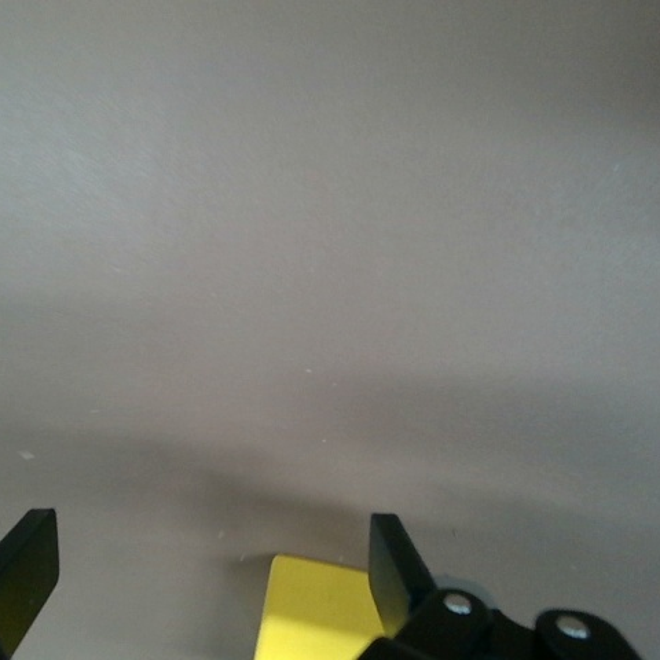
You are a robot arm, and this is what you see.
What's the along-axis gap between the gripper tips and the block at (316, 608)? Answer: About 0.040 meters
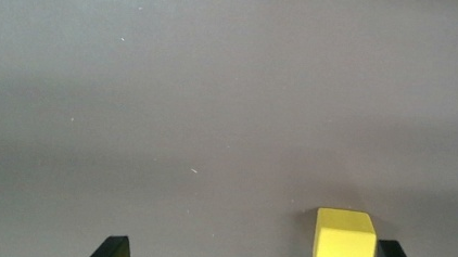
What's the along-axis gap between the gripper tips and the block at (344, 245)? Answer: About 0.190 meters
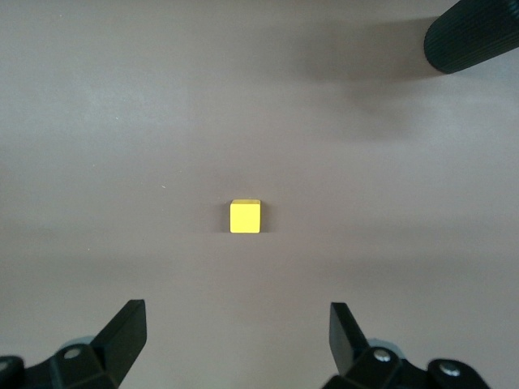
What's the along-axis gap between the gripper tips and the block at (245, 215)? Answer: About 0.356 meters
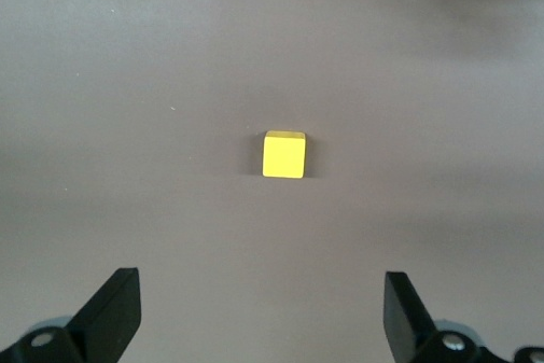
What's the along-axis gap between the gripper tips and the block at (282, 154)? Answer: About 0.337 meters
